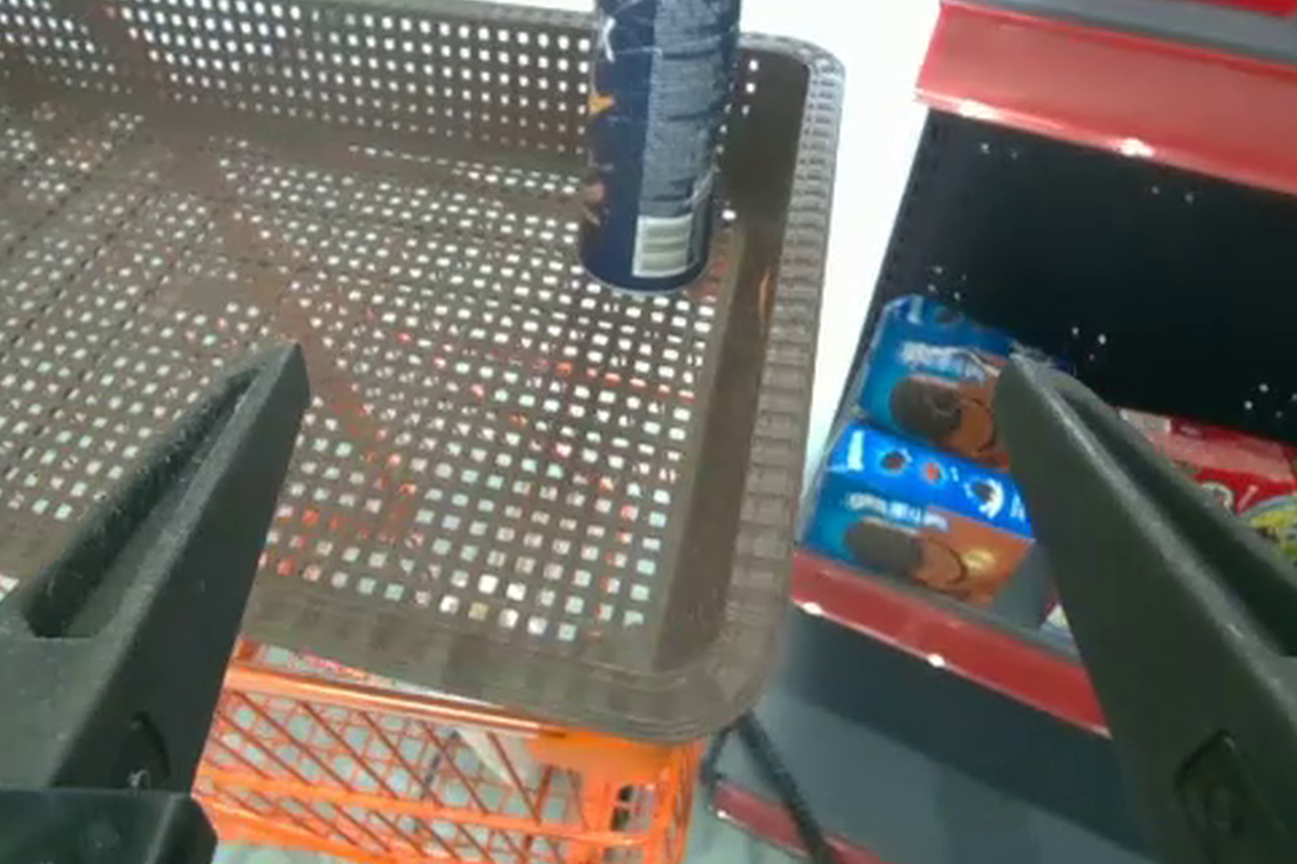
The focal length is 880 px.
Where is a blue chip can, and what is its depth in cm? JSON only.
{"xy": [663, 125], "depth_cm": 34.4}
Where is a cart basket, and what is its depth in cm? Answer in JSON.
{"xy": [41, 286], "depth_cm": 42.8}
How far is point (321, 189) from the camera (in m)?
0.476
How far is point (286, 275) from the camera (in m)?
0.435
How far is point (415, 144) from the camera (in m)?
0.493
